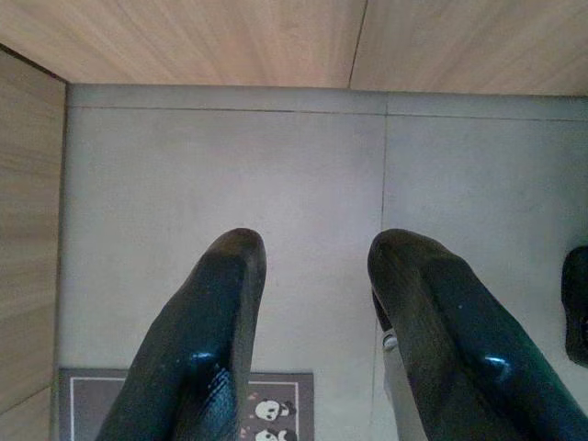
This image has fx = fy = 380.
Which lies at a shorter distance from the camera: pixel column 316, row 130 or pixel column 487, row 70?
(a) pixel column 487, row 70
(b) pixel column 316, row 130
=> (a) pixel column 487, row 70
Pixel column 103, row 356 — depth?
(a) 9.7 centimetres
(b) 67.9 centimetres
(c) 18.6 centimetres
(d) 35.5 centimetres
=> (b) 67.9 centimetres
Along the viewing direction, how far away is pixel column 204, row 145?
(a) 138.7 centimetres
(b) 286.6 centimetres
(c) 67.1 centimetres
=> (c) 67.1 centimetres
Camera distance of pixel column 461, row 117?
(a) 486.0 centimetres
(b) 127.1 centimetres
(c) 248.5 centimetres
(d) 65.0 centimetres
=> (d) 65.0 centimetres
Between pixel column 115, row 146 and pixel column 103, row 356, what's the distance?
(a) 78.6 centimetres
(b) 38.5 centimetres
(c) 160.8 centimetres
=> (b) 38.5 centimetres
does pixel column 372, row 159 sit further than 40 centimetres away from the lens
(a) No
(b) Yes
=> (b) Yes
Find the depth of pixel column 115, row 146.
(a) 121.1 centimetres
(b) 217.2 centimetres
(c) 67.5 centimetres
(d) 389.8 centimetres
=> (c) 67.5 centimetres
